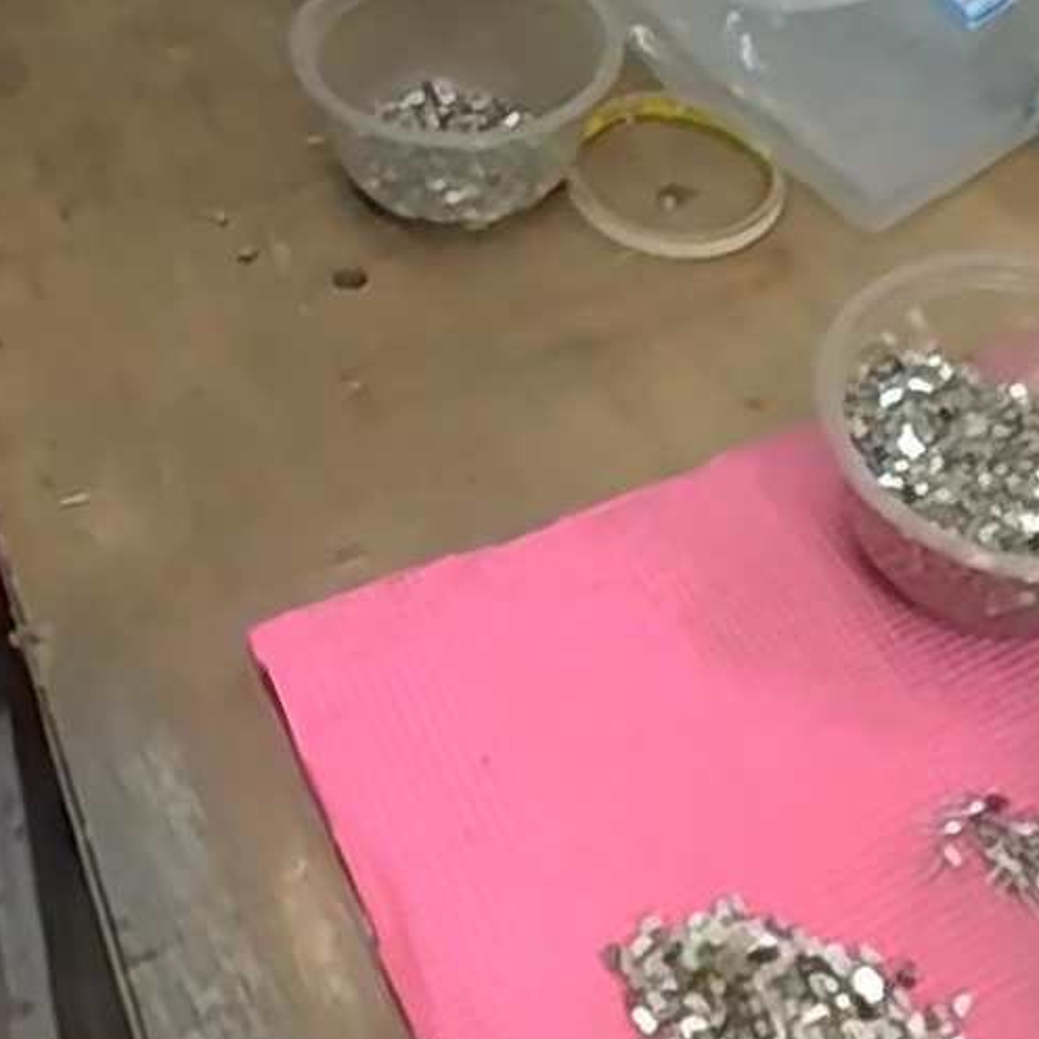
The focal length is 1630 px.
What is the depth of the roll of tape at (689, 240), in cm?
61.6
